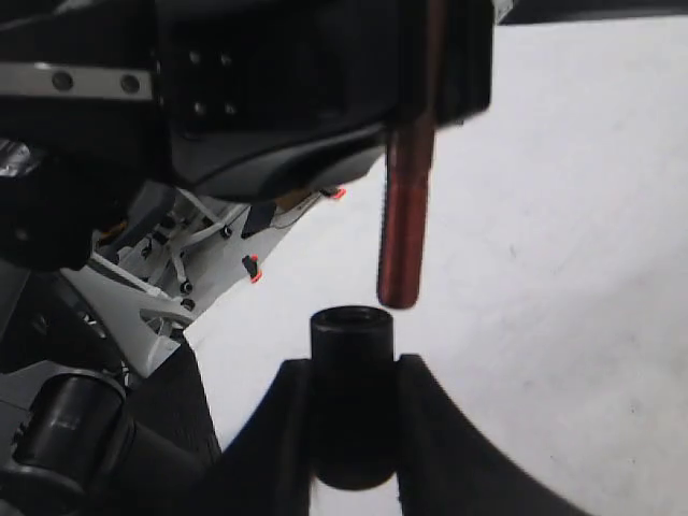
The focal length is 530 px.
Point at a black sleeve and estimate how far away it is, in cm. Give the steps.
Pixel: (353, 388)
Opposite edges: (350, 307), (355, 490)
Size in the image = √((355 − 350)² + (490 − 307)²) = 183 px
Physical size ≈ 3.6 cm
Depth = focal length × physical size / size in the image = 530 × 3.6 / 183 = 10.4 cm
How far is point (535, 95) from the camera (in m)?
0.547
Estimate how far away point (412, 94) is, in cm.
10.4
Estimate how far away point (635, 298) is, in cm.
33.6
